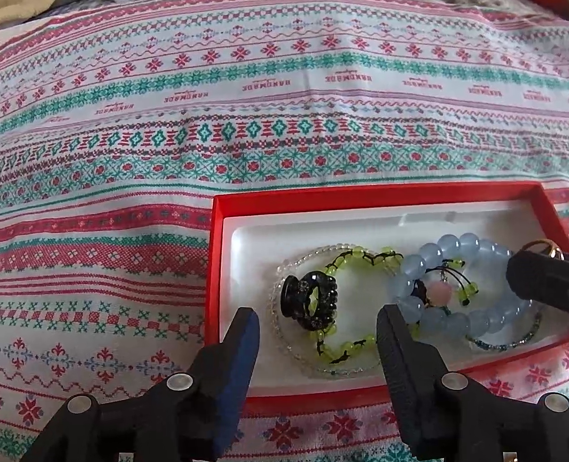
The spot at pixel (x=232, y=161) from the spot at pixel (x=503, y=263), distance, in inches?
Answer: 7.3in
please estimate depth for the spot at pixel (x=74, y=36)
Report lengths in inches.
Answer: 12.2in
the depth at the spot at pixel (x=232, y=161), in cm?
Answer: 23.9cm
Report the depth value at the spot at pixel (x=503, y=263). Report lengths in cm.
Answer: 14.9cm
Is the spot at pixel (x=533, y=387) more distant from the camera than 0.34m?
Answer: no
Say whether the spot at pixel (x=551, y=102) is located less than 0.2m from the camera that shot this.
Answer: no
